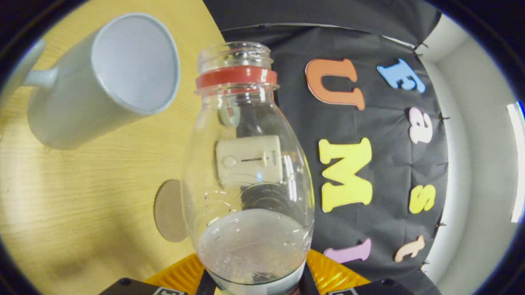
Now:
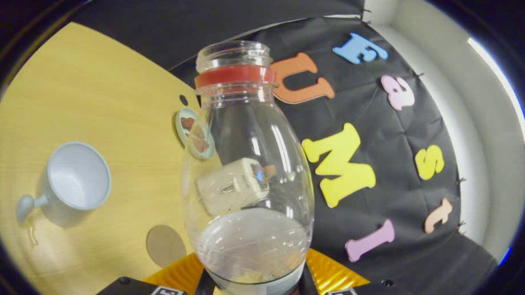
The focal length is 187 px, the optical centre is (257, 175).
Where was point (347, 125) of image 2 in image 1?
[365, 140]
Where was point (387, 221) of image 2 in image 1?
[367, 240]
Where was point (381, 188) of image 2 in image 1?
[373, 207]
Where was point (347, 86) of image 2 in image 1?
[377, 104]
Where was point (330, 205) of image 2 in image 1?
[324, 209]
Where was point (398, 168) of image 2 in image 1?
[394, 195]
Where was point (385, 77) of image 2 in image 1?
[413, 109]
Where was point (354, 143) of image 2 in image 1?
[365, 159]
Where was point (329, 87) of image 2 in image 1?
[362, 100]
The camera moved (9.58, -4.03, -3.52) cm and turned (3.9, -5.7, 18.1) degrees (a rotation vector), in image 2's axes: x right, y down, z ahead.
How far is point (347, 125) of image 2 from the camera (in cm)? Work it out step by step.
Same point in image 1: (365, 140)
Lens distortion: too large to triangulate
Estimated depth ≈ 79.4 cm
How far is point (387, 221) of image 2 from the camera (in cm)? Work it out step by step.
Same point in image 1: (367, 240)
Lens distortion: too large to triangulate
Estimated depth ≈ 75.7 cm
